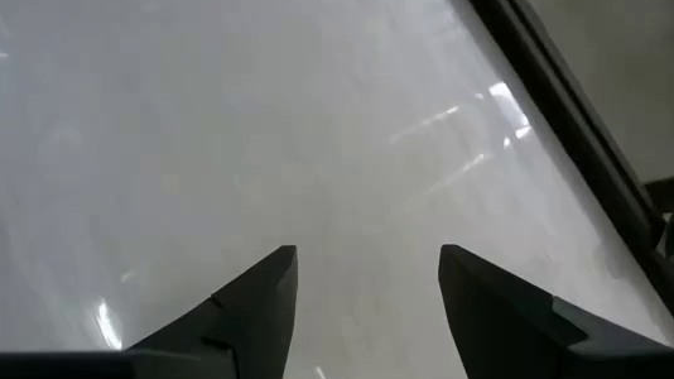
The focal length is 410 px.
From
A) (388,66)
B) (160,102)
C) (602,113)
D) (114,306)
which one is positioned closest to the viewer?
(114,306)

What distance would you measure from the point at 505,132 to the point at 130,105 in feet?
0.723

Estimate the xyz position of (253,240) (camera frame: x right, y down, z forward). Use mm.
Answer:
(-42, 26, 208)

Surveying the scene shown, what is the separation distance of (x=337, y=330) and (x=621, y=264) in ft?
0.643

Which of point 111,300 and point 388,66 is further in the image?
point 388,66

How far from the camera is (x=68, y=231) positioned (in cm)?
18.7

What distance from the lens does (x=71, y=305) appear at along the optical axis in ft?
0.592

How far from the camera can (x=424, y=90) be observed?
25.8 cm

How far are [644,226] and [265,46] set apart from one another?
0.264 metres

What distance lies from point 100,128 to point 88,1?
0.231 ft

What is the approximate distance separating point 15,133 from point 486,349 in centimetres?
21.8

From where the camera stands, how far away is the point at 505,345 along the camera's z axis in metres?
0.076

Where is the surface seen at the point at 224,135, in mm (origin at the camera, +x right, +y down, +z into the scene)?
(-59, -28, 217)

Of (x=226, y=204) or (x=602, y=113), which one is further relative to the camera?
(x=602, y=113)

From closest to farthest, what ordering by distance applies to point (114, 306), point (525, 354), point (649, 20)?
1. point (525, 354)
2. point (114, 306)
3. point (649, 20)

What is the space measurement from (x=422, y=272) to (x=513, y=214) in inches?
2.87

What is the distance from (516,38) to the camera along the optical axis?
27.5 cm

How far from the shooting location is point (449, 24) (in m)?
0.276

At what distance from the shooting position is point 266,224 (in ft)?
0.694

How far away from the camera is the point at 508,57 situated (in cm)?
28.2

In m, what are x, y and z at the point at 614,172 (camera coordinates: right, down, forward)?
(0.182, -0.011, 0.267)

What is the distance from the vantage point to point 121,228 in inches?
7.62

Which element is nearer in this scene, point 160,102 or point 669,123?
point 160,102
